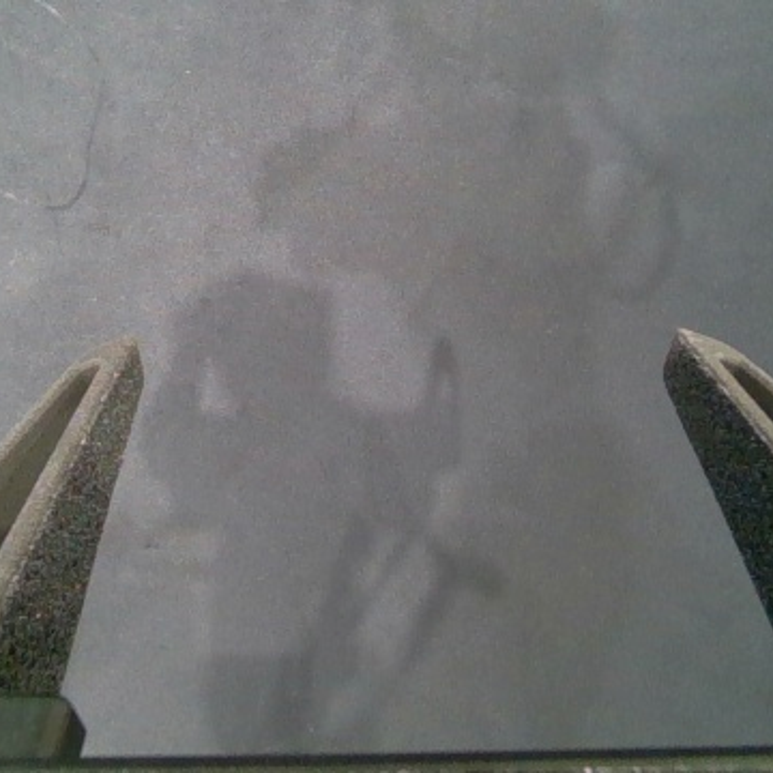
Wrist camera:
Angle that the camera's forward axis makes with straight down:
14 deg
